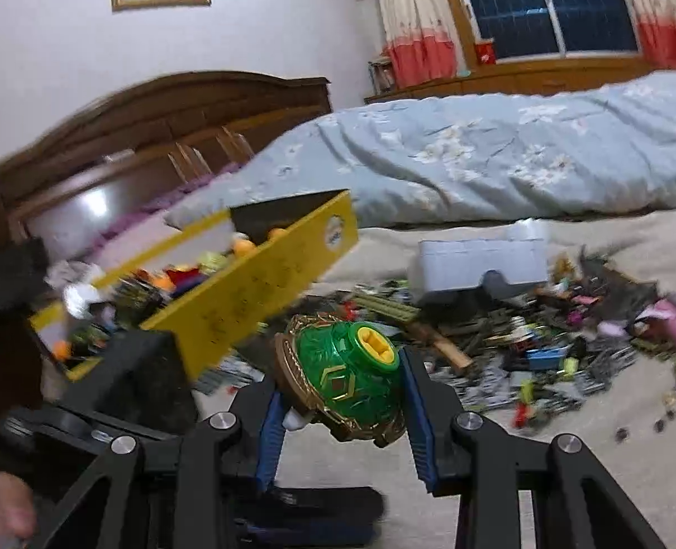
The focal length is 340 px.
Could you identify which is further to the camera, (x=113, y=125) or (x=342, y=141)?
(x=113, y=125)

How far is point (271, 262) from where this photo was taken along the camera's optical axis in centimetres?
40.1

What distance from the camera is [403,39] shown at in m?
2.090

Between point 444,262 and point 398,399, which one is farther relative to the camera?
point 444,262

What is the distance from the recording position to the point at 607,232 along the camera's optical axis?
1.136 feet

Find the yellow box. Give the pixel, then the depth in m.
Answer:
[258,299], 0.386 m

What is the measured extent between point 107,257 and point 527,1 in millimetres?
3064

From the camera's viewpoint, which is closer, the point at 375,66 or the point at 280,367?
the point at 280,367

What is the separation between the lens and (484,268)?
0.250 meters

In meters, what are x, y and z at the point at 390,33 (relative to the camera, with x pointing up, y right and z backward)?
(1.860, 0.402, -2.148)

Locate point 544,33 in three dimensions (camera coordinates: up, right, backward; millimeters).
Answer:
(1820, 1568, -1752)

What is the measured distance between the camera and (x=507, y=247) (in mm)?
254

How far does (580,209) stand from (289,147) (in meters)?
0.849

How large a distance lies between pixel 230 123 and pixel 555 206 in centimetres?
142.9

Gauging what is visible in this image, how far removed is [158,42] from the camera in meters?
1.136

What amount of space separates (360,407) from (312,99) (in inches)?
82.93

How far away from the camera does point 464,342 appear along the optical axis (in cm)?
26.2

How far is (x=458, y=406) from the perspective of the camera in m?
0.084
